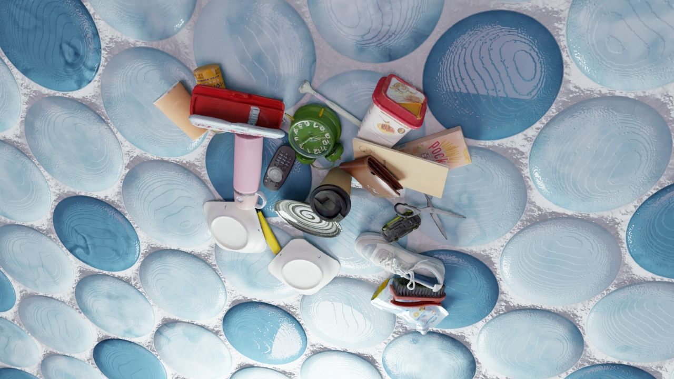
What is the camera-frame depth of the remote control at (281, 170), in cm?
116.0
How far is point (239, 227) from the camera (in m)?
1.25
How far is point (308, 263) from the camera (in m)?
1.28
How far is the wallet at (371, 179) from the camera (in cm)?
108.9
